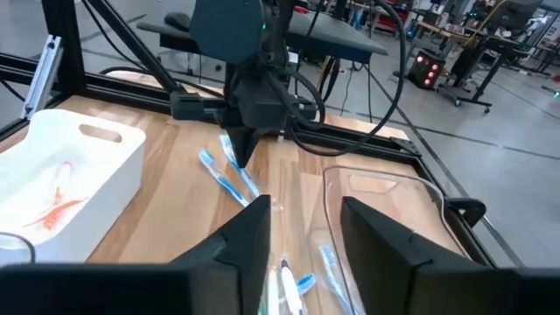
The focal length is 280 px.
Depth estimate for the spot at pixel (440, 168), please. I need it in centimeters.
254 centimeters

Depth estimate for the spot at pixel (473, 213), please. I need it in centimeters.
52 centimeters

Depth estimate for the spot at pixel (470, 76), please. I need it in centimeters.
441 centimeters

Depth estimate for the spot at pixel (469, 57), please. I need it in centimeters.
414 centimeters

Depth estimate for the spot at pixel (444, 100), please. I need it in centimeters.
428 centimeters

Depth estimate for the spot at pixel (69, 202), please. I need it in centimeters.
33 centimeters

